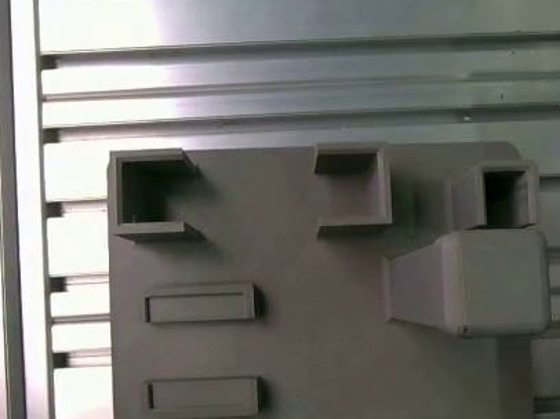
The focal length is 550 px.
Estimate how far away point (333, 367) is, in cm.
28.2
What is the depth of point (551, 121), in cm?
29.6
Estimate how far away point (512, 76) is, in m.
0.296
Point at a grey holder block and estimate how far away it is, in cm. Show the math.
Pixel: (480, 281)
Opposite edges: (467, 232), (467, 335)
Apparent span = 335 - 232 = 103 px
True span: about 2.8 cm
Depth = focal length * true span / apparent span = 550 * 2.8 / 103 = 15.0 cm
